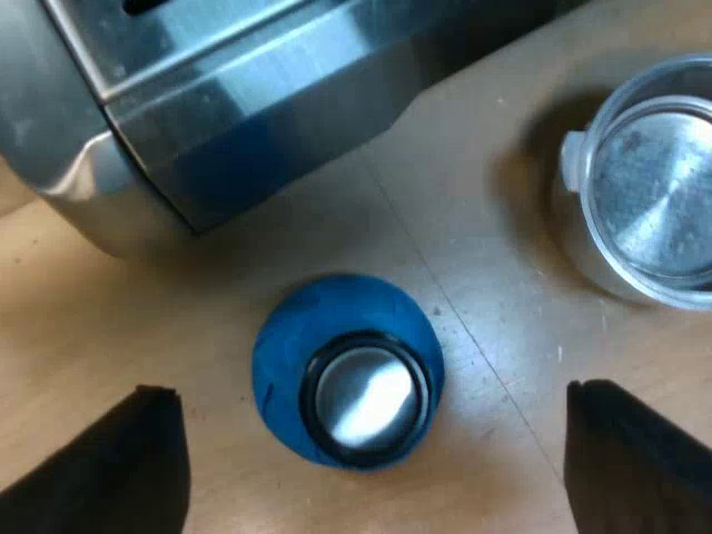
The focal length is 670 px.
### Pixel (423, 61) — depth? Roughly is fine. Say it as you would aloud.
One hundred fifty-six millimetres

### How far away from the viewer does pixel (41, 468) sit? Roughly is fine. Say it as you would aloud.
Eighty-seven millimetres

### Quick one: depth of pixel (460, 490)? Roughly is fine. Say it as you would aloud.
One hundred eighty-nine millimetres

